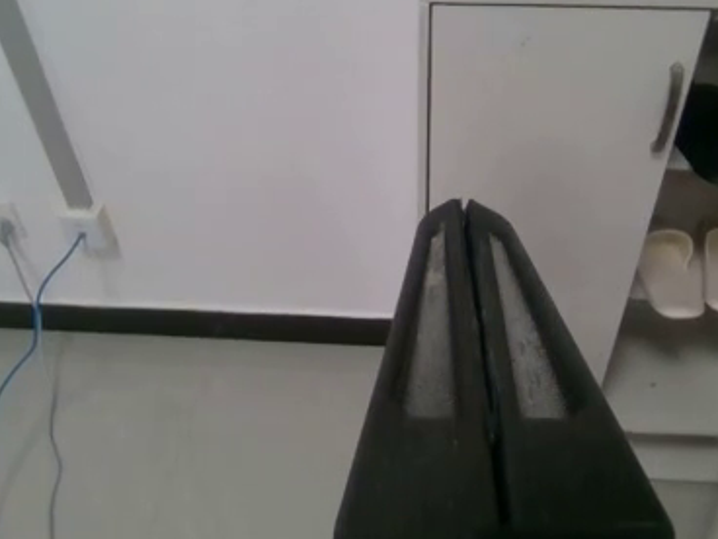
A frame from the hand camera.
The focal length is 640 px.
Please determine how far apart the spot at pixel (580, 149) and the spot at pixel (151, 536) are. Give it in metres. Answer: 0.951
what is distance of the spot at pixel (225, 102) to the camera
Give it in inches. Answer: 41.1
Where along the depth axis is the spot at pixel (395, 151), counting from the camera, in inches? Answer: 42.0
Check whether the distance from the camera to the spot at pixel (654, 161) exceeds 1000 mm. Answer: No
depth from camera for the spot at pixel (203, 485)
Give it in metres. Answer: 1.192
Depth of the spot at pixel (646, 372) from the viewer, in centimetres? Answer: 110.3
